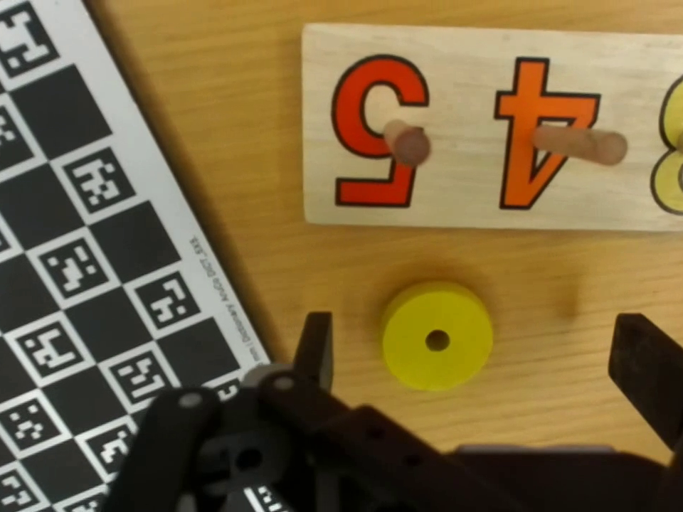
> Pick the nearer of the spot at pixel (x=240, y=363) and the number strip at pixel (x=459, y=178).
The number strip at pixel (x=459, y=178)
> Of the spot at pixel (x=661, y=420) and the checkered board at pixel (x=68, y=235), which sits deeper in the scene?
The checkered board at pixel (x=68, y=235)
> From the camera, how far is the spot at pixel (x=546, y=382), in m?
0.180 m
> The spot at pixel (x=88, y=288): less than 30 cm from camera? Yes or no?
Yes
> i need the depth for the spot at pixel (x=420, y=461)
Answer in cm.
8.3 cm
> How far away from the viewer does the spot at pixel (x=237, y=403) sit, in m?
0.116 m
